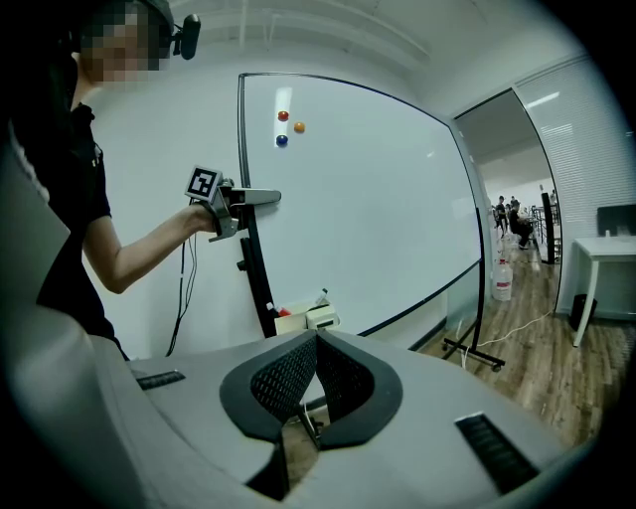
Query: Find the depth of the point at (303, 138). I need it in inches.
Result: 13.9
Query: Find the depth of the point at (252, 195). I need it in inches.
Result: 11.0
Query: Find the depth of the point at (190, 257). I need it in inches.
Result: 22.5
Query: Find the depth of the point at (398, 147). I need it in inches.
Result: 17.5
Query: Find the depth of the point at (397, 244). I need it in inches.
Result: 17.1
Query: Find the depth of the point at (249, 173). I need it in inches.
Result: 12.5
